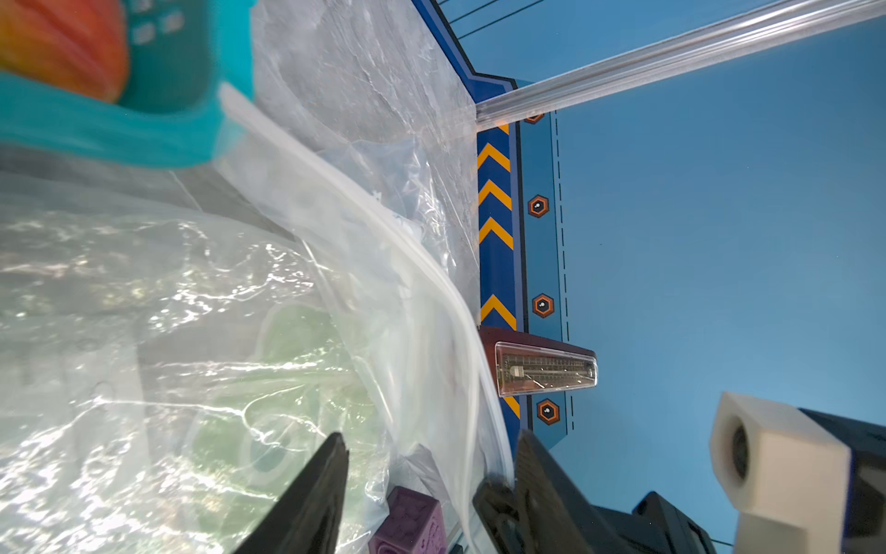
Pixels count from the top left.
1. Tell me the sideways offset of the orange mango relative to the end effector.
0.098 meters to the left
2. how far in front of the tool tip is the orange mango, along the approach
0.043 meters
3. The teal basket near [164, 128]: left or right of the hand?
Left
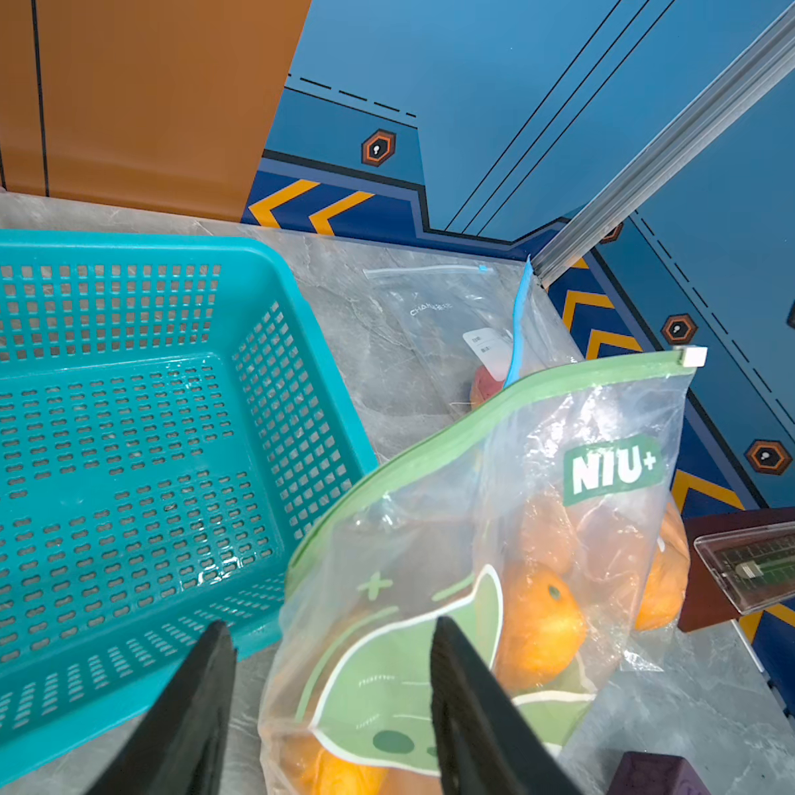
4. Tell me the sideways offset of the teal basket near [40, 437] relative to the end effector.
0.213 meters to the left
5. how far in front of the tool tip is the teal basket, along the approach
0.212 meters
